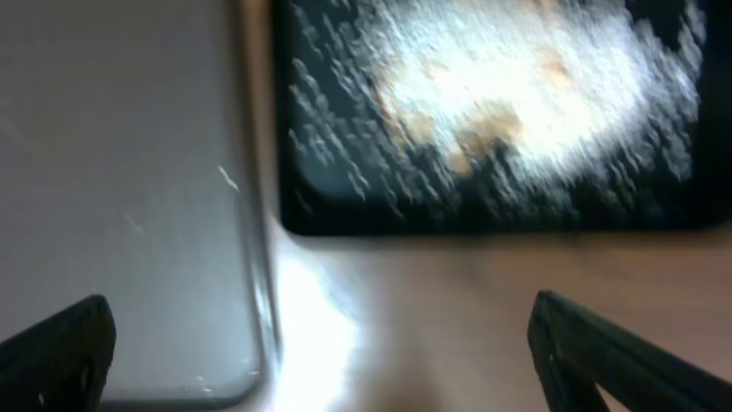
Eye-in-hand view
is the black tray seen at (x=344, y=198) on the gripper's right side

yes

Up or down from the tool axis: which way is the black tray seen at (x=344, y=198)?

down

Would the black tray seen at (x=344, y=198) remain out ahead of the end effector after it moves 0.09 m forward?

yes

